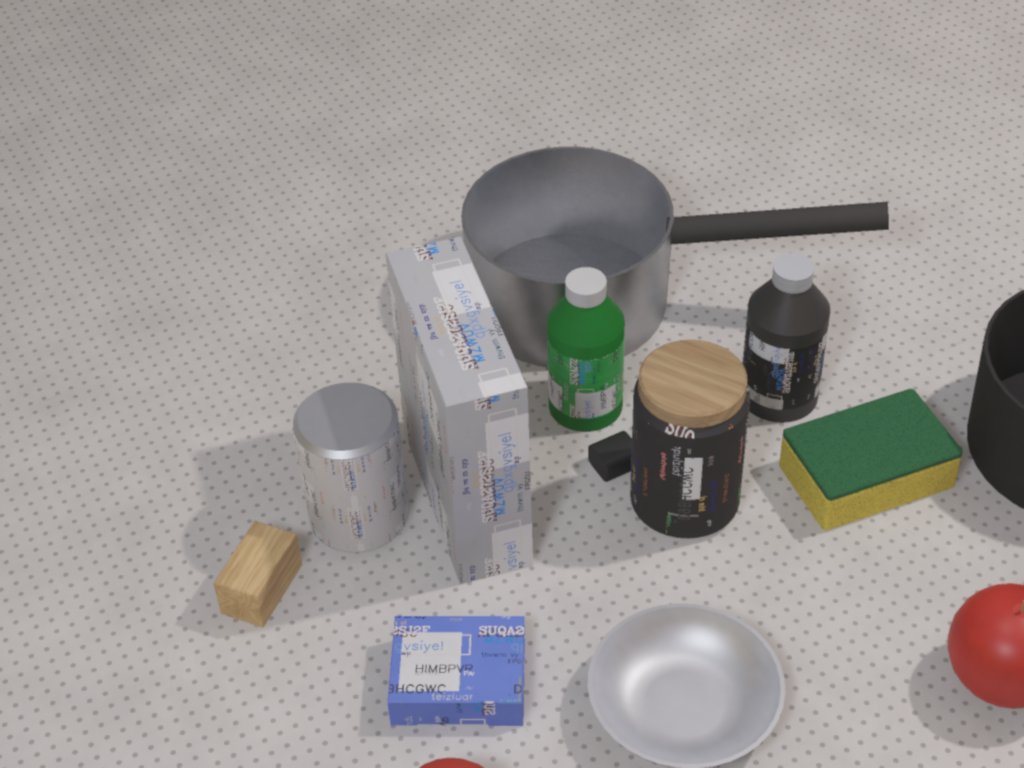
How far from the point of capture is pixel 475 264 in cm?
136.3

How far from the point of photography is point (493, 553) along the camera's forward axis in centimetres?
122.5

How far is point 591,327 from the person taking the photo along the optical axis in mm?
1271

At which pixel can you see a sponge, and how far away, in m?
[869,458], 1.258 m

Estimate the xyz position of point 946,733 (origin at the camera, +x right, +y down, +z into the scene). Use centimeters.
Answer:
(28.7, 23.1, 114.1)

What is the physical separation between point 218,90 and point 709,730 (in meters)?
0.843

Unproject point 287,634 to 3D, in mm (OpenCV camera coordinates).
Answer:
(-158, 176, 1213)

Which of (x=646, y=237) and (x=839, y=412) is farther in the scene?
(x=646, y=237)

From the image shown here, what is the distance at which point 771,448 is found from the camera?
132.2 centimetres

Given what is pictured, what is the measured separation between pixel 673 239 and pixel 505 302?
0.469 feet

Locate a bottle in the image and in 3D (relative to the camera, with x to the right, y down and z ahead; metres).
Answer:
(786, 341), at (0.203, -0.031, 1.278)

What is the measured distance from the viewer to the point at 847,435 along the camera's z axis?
127.5 centimetres

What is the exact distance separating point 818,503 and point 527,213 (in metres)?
0.382

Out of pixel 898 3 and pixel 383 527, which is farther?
pixel 898 3

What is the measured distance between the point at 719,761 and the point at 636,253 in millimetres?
518

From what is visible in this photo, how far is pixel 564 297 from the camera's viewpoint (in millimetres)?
1283

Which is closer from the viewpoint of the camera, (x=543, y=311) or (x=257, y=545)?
(x=257, y=545)

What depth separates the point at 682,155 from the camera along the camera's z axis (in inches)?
62.07

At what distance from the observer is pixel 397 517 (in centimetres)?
125.6
